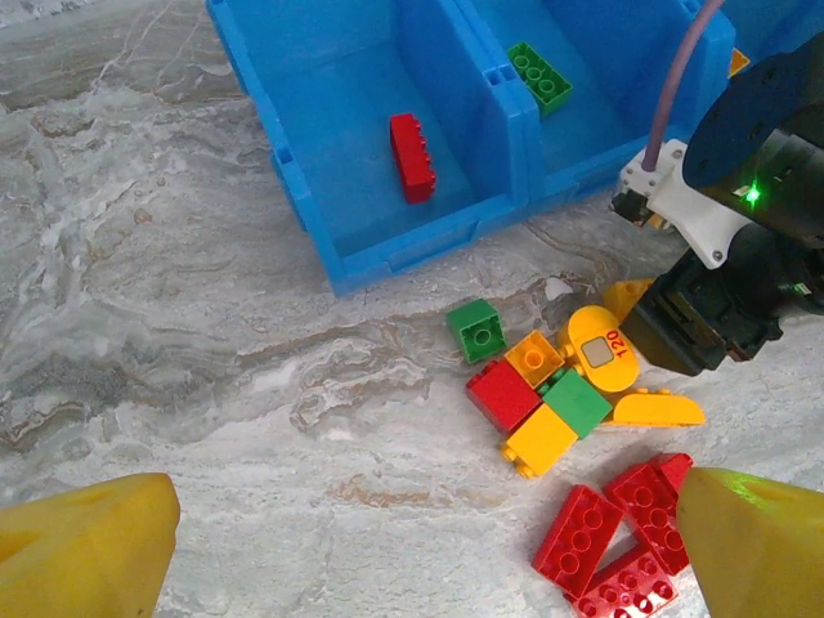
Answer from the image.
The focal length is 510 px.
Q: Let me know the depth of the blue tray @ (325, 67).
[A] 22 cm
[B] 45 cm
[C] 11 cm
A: [B]
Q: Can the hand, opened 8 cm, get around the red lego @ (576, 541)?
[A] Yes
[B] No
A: [A]
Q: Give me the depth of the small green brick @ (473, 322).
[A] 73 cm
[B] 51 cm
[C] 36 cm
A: [C]
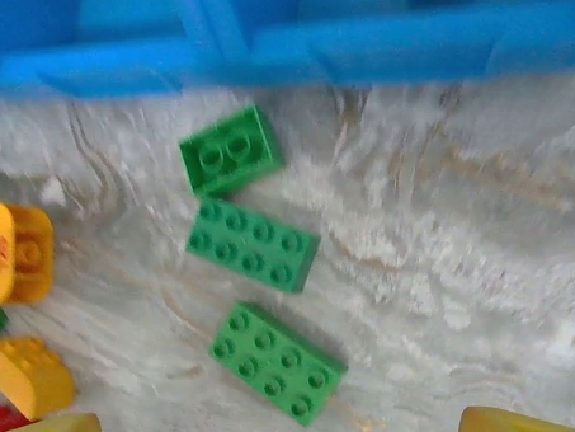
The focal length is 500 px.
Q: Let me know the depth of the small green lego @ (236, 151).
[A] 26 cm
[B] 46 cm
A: [A]
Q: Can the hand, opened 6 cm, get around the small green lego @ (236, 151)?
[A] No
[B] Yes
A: [B]
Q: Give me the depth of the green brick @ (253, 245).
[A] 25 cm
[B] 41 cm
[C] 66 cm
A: [A]
